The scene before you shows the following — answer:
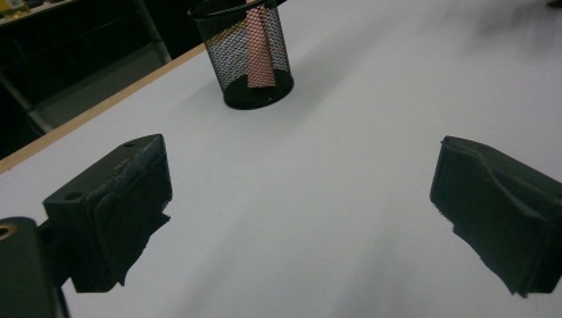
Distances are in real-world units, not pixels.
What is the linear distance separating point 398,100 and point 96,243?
0.263 metres

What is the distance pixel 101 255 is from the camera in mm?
65

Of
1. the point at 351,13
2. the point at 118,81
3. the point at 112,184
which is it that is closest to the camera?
the point at 112,184

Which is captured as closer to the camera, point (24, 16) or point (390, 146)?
point (390, 146)

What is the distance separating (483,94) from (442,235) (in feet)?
0.513

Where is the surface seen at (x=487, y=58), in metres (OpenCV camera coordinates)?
(0.208, -0.102, 0.289)

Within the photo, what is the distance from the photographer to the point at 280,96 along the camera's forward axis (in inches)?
12.26

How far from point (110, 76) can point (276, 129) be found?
1682 mm

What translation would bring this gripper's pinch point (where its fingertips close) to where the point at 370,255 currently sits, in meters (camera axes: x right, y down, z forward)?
(0.045, 0.058, 0.052)

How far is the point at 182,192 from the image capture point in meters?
0.233

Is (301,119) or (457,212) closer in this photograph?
(457,212)

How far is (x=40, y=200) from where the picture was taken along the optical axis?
266 millimetres

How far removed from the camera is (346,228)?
6.94 inches

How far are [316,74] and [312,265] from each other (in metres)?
0.240

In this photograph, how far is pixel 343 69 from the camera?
336mm

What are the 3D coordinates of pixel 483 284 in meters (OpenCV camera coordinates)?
(0.097, 0.060, 0.137)

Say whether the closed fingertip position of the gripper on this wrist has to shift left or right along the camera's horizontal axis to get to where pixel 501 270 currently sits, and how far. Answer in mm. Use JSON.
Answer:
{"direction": "right", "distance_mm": 44}

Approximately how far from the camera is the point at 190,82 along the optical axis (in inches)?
15.94

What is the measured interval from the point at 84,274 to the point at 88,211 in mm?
17

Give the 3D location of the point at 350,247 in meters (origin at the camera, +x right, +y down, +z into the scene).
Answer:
(0.040, 0.051, 0.166)

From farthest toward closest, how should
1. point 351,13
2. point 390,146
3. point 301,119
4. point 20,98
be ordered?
point 20,98, point 351,13, point 301,119, point 390,146

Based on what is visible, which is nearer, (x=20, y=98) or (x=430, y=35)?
(x=430, y=35)

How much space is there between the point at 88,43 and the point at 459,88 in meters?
1.819

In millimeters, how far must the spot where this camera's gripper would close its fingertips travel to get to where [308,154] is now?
129

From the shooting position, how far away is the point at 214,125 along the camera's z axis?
30.2cm

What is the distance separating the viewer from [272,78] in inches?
11.71

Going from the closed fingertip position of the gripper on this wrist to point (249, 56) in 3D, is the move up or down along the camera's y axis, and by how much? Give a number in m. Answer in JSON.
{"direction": "up", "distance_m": 0.094}
